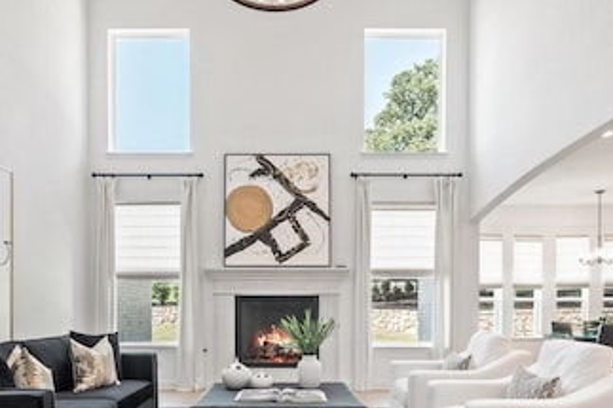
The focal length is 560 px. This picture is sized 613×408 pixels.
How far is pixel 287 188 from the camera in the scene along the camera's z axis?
6.98 meters

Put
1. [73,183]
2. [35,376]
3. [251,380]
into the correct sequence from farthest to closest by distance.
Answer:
[73,183]
[251,380]
[35,376]

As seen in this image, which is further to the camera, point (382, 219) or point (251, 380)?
point (382, 219)

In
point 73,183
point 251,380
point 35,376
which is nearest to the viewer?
point 35,376

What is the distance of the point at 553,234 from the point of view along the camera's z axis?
877cm

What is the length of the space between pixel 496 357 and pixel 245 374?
1964mm

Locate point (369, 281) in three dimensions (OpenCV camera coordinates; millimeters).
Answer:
(766, 994, 6919)

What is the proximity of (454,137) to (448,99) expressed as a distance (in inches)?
19.1

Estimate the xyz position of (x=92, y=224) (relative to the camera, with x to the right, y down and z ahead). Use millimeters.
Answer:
(-2734, 282, 6937)

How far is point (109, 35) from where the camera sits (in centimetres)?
733

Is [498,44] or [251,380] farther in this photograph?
[498,44]

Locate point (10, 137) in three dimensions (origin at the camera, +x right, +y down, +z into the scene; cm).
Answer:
(-270, -59, 503)

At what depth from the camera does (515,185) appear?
19.1 ft

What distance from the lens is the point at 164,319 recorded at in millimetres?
6880

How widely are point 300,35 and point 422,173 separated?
231 cm

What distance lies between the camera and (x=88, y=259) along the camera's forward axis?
6.83 meters

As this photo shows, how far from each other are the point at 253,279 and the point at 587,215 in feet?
17.8

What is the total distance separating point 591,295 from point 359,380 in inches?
168

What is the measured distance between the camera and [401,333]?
7.09 m

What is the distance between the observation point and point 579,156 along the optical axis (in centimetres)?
588

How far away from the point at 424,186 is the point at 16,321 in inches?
194

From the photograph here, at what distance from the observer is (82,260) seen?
6.68 meters
